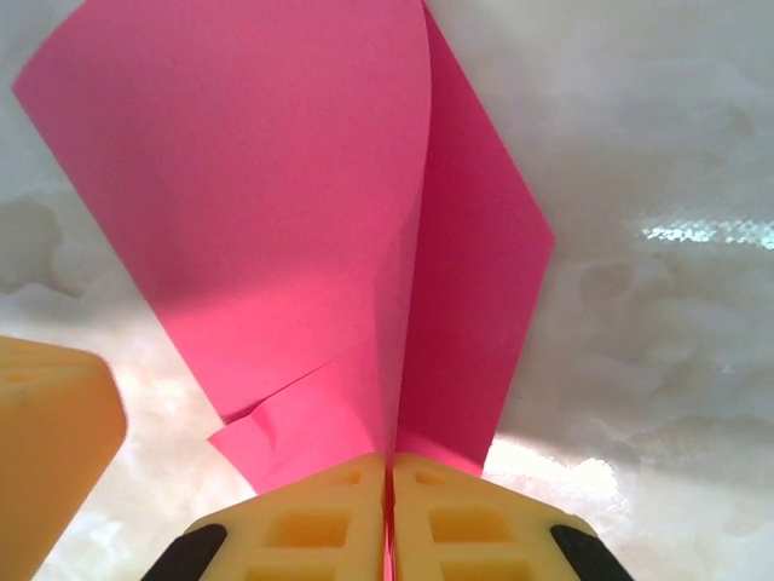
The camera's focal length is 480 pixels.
Is the paper @ (256,150) less than 0.1 metres away from the gripper tips or not?

Yes

